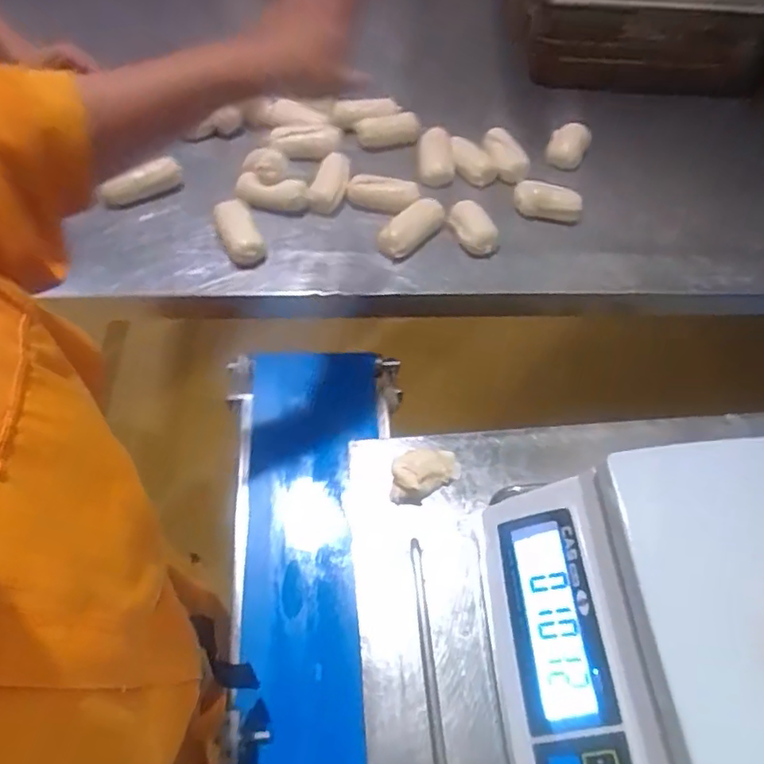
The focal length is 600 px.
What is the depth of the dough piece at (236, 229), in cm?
74.4
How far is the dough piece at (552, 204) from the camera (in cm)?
76.8
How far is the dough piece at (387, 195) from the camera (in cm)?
81.6
